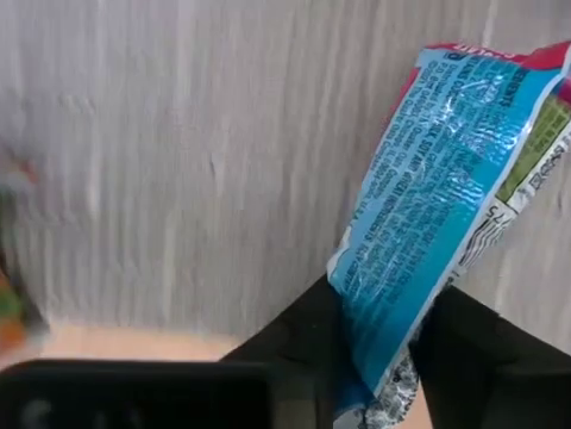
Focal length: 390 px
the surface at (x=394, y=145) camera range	8.6 centimeters
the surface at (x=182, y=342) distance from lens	11.9 centimeters
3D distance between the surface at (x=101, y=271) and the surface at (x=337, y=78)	8.6 centimeters
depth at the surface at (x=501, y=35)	10.2 centimeters
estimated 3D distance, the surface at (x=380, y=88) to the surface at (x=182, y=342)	9.4 centimeters
